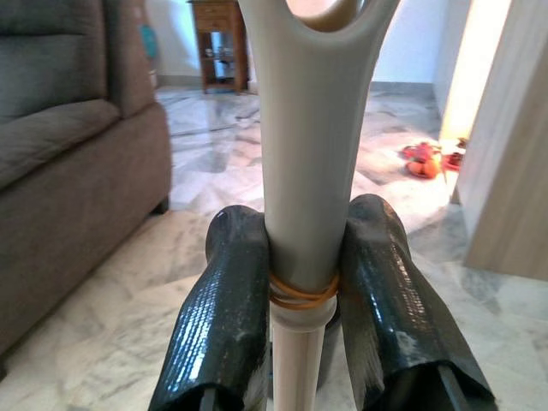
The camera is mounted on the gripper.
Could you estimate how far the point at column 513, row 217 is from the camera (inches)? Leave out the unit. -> 38.8
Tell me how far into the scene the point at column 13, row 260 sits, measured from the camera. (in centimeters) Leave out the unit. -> 82.4
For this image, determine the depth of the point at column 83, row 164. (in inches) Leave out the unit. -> 36.9
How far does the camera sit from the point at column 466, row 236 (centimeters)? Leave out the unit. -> 122.8
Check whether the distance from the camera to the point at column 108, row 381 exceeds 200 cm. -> nope
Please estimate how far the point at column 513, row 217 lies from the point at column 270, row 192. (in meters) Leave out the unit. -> 1.128
